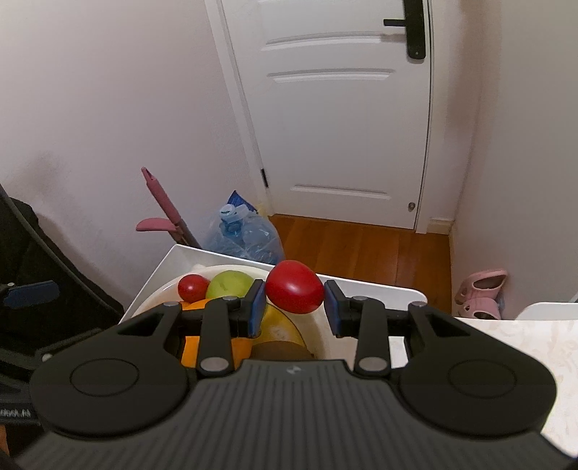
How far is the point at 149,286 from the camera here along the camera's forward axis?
253mm

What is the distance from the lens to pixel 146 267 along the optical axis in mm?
777

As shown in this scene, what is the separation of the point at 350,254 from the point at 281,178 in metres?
0.496

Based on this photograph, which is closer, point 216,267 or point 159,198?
point 216,267

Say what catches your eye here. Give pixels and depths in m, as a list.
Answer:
- larger red tomato (294,291): 0.128 m

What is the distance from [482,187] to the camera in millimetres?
742

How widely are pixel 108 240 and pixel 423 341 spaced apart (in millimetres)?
794

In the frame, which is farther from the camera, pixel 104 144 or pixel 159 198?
pixel 104 144

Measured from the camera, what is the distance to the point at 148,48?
2.026ft

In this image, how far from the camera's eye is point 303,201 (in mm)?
1375

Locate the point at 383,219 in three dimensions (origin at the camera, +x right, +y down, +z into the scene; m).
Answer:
(0.451, -0.025, 1.285)

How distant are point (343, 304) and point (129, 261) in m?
0.797

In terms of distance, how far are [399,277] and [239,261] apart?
3.341ft

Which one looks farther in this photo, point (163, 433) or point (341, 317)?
point (341, 317)

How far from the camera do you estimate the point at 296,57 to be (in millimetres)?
869

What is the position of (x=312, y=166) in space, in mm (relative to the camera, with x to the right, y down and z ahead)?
(90, -264, 1205)

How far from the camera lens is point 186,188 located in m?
0.926

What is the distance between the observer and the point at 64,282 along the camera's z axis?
15.40 inches
